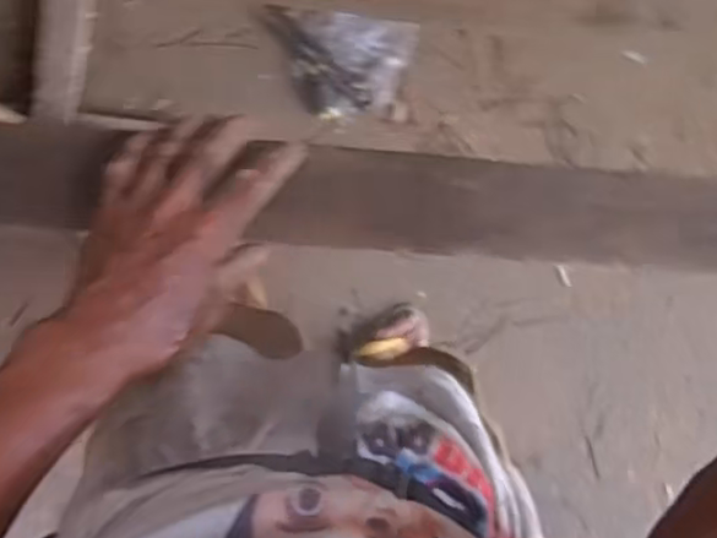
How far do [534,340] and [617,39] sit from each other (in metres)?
0.503

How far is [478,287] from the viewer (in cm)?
134.0

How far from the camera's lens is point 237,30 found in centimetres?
120.7

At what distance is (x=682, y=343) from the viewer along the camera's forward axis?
1386 mm

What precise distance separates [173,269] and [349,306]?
894 mm

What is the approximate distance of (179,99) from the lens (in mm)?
1266

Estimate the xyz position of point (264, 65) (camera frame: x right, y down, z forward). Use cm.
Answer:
(-14.2, -30.8, 123.0)

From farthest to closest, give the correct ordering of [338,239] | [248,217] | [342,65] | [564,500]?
[564,500], [342,65], [338,239], [248,217]

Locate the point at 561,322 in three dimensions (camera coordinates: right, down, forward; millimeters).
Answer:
(346, 92, 1361)

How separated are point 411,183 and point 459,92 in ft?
2.646

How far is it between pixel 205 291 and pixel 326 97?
833 mm

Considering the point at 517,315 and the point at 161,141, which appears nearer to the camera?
the point at 161,141

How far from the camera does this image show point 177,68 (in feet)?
4.107

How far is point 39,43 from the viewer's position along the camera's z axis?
1.149m

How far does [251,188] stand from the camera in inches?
18.61

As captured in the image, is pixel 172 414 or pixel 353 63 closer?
pixel 172 414

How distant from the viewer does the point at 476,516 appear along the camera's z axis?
1.456ft

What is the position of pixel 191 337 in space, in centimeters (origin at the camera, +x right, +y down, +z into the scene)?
(-9.5, 3.9, 46.7)

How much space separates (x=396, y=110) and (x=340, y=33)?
14.8 centimetres

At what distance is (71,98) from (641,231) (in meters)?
0.913

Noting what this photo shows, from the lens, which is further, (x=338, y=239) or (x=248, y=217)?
(x=338, y=239)

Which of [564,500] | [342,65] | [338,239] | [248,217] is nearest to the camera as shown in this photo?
[248,217]

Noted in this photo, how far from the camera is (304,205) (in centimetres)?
51.5
